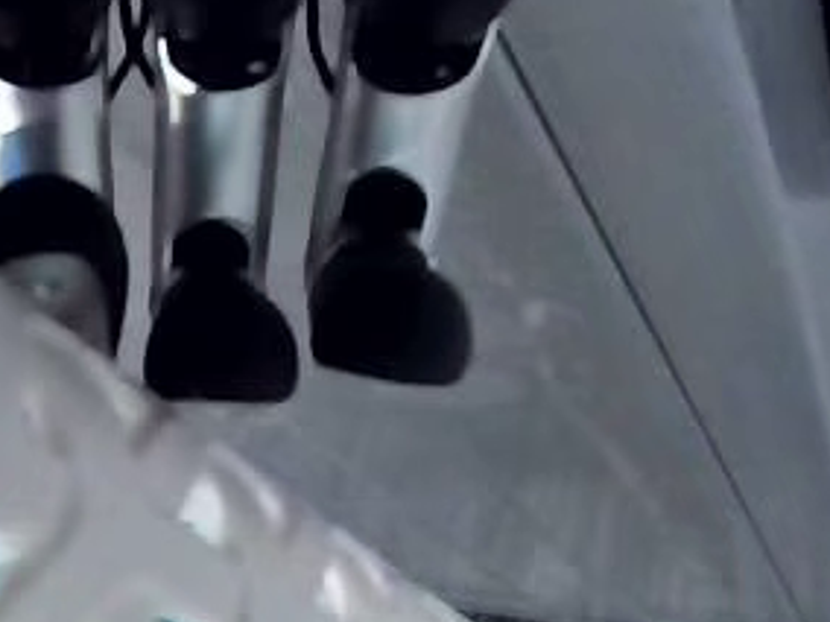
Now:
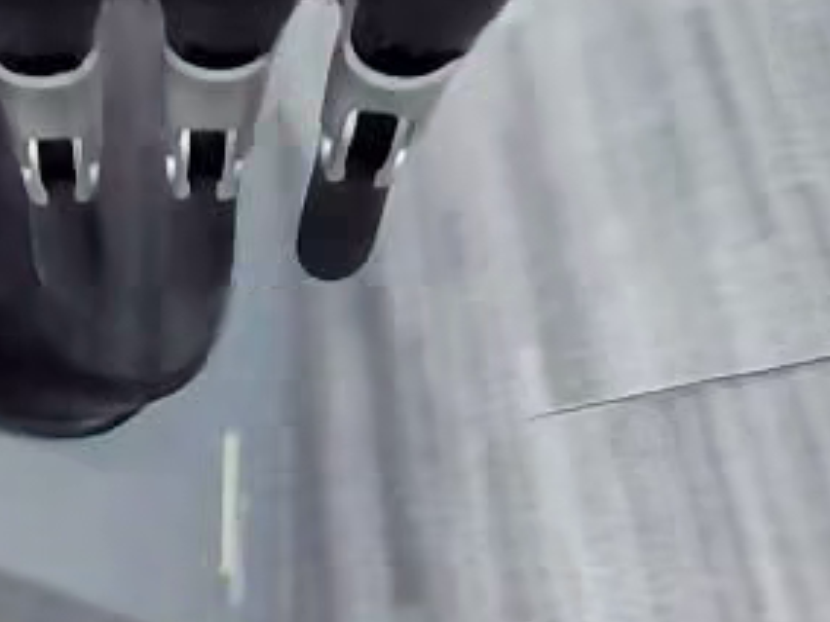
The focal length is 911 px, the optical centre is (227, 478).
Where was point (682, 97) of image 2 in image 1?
moved
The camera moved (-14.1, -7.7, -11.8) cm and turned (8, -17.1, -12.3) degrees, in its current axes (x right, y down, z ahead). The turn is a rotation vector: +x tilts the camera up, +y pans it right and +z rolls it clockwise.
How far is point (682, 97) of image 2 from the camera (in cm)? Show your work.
Same point in image 1: it moved, so can't triangulate
Depth: about 5.6 cm
